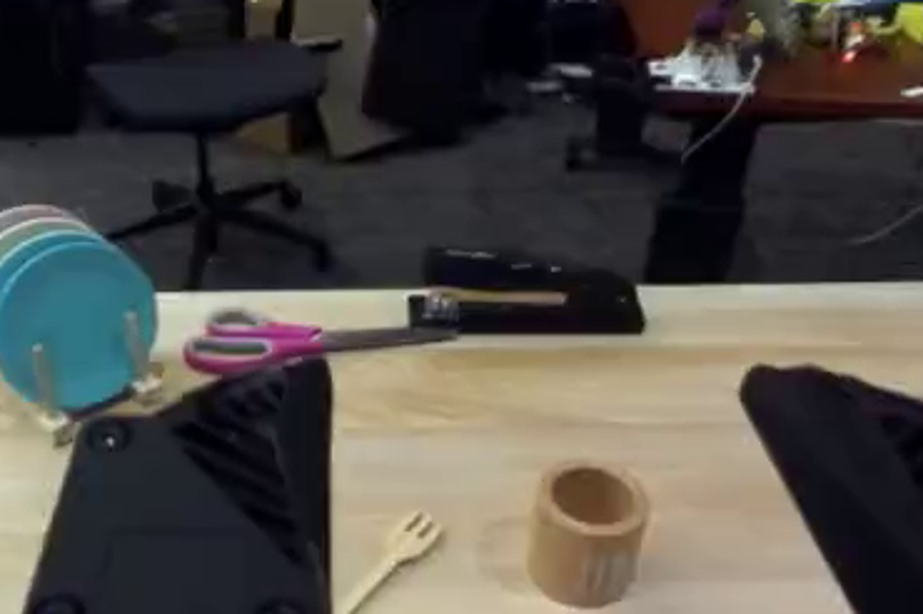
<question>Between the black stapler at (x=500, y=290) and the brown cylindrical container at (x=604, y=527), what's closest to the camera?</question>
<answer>The brown cylindrical container.</answer>
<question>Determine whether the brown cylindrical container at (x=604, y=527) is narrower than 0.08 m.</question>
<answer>Yes.</answer>
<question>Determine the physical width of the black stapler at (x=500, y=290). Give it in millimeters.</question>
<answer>About 60 mm.</answer>
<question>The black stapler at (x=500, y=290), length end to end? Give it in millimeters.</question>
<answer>About 161 mm.</answer>
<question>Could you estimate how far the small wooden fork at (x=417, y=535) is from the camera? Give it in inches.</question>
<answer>About 21.2 in.</answer>
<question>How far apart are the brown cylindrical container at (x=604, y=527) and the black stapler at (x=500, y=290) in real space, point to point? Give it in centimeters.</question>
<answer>About 26.5 cm.</answer>
